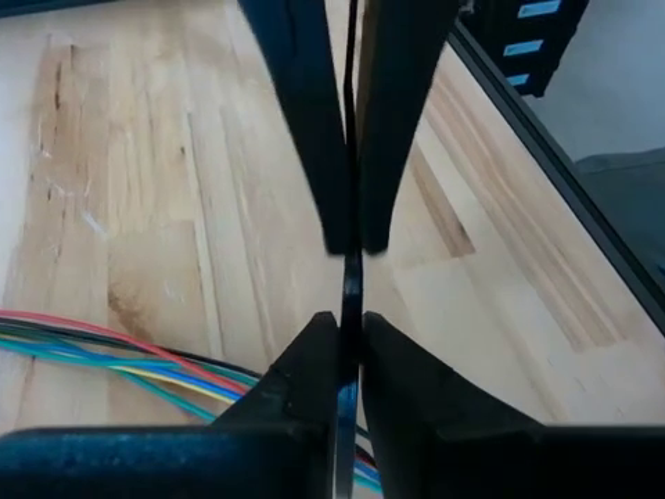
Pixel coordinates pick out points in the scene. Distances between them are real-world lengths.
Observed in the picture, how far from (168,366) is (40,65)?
272 mm

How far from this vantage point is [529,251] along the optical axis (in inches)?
9.41

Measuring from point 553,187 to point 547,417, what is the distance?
0.13 metres

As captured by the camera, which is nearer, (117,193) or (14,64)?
(117,193)

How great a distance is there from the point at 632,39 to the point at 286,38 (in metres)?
1.90

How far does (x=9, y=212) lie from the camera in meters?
0.24

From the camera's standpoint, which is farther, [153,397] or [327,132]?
[153,397]

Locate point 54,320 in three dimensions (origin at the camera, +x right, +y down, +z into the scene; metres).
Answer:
(-0.135, 0.035, 0.209)

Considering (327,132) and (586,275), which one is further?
(586,275)

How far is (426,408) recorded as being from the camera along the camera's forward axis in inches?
2.46

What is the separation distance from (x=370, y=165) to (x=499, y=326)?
153 mm

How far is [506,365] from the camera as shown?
0.20m

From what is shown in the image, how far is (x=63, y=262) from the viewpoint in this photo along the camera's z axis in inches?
8.96

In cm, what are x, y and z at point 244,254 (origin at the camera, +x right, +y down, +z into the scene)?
(-4.6, 0.3, 23.4)

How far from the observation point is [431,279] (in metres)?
0.23

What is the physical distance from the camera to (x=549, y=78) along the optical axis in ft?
1.87

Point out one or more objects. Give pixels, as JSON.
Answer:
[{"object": "zip tie", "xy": [348, 308]}]

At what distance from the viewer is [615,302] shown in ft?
0.73
